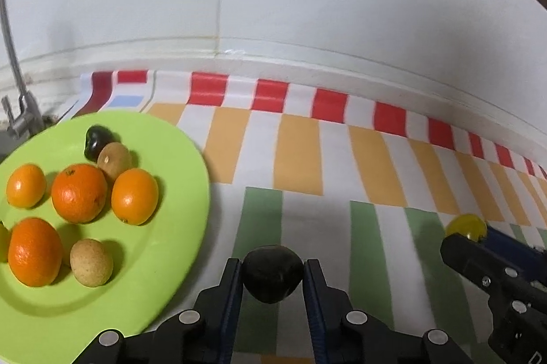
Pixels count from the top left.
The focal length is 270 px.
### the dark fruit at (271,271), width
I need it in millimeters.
26 millimeters.

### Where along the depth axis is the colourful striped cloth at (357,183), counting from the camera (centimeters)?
21.4 centimeters.

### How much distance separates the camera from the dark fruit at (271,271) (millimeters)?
111 millimeters.

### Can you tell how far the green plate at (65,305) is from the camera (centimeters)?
11.1 centimeters.

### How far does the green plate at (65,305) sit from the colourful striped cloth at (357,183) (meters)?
0.225 meters.

